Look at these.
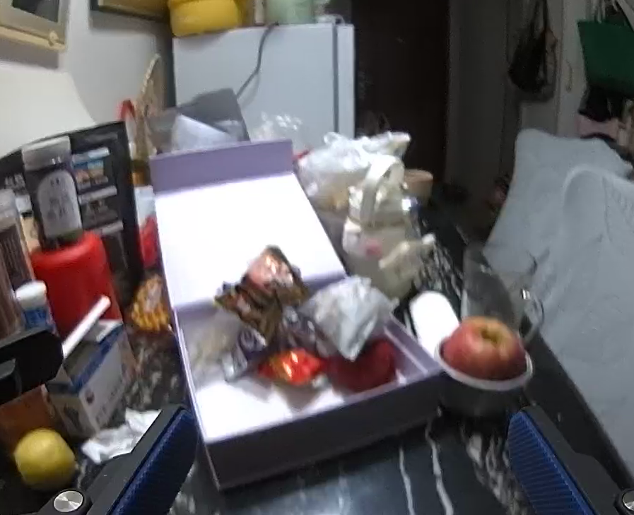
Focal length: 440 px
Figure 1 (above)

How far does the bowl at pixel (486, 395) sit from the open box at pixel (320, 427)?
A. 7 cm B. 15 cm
B. 15 cm
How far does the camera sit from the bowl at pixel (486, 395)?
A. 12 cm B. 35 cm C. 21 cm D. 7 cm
B. 35 cm
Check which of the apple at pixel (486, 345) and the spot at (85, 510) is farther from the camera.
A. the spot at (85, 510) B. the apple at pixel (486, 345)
B. the apple at pixel (486, 345)
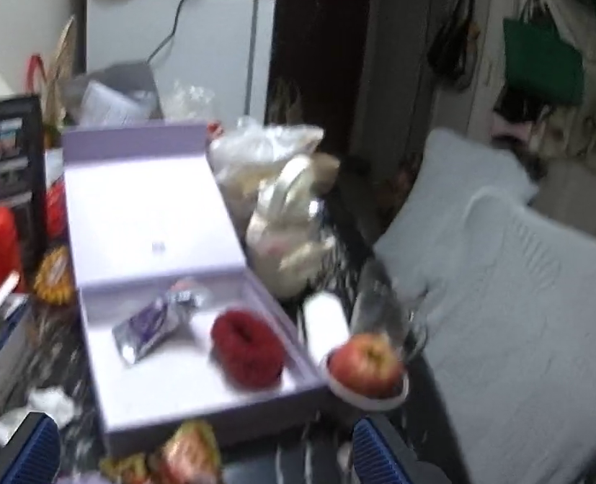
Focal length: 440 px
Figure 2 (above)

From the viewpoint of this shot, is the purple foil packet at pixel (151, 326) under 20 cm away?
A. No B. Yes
A. No
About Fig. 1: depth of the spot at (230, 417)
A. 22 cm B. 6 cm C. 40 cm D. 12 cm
C. 40 cm
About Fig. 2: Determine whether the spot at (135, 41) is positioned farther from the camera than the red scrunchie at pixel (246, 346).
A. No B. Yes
B. Yes
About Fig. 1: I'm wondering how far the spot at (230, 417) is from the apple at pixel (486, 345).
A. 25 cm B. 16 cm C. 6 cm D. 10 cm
A. 25 cm
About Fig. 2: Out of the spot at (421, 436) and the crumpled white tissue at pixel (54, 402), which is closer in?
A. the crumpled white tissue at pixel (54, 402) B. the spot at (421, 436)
A. the crumpled white tissue at pixel (54, 402)
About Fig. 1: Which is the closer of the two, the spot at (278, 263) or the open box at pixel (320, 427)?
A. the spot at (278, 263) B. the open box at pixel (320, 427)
B. the open box at pixel (320, 427)
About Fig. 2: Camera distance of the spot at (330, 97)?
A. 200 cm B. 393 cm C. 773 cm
B. 393 cm
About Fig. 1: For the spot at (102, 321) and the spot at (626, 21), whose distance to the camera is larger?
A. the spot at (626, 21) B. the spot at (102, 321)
A. the spot at (626, 21)
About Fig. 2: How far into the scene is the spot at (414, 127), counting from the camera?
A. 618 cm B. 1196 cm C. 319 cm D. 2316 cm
C. 319 cm
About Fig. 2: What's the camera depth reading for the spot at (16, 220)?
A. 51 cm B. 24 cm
A. 51 cm
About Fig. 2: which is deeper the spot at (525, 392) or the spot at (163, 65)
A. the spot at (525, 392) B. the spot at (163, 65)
B. the spot at (163, 65)
